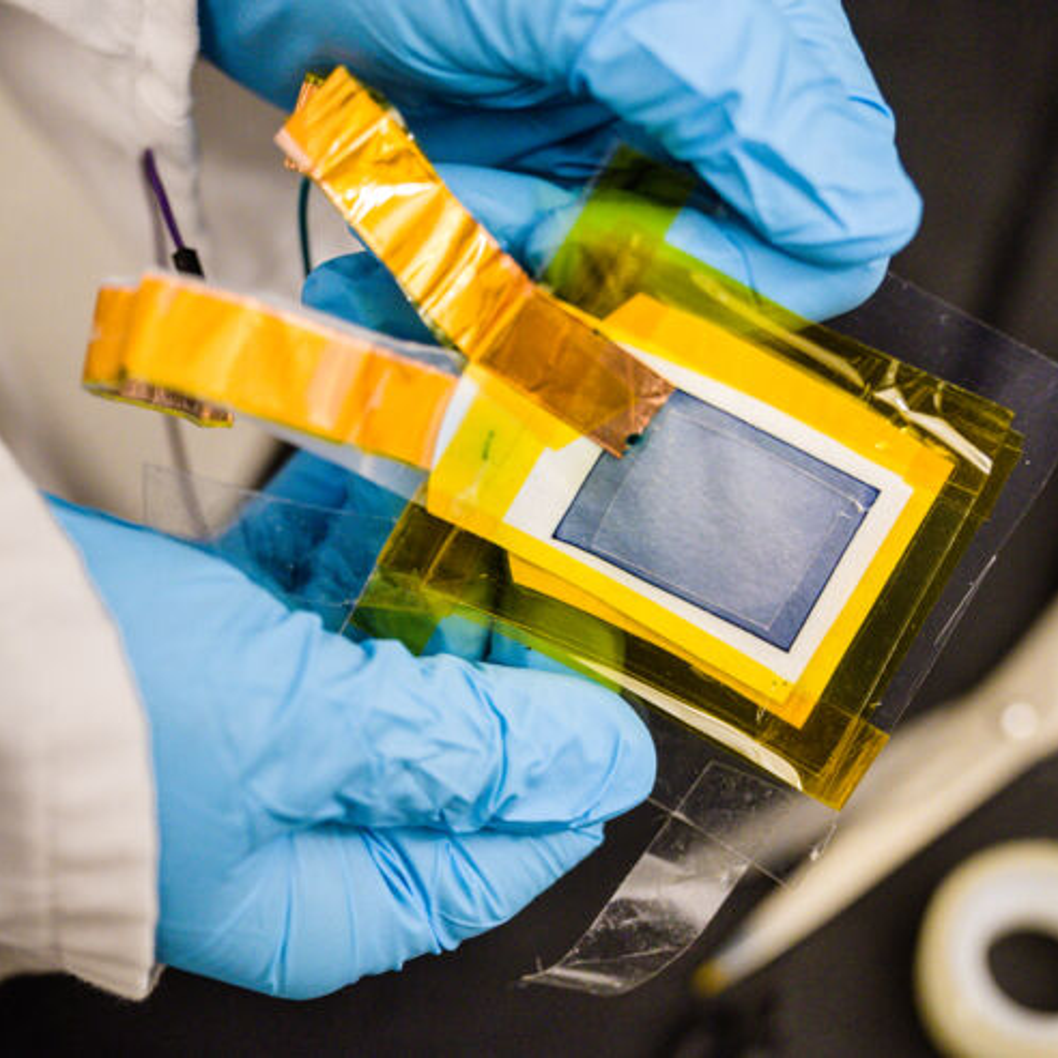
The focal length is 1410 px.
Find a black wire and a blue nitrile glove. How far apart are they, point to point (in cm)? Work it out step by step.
Black wire: pixel (304, 226), depth: about 26.4 cm
Blue nitrile glove: pixel (340, 773), depth: about 19.4 cm
Gap across the image: about 9.2 cm
Depth gap = 26.4 - 19.4 = 7.0 cm
Total distance = sqrt(gap across the image^2 + depth gap^2) = sqrt(9.2^2 + 7.0^2) = 11.6 cm
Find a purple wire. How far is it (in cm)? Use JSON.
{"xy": [160, 196], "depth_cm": 23.4}
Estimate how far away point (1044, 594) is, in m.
0.29
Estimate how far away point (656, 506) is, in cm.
20.1
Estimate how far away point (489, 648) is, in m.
0.22
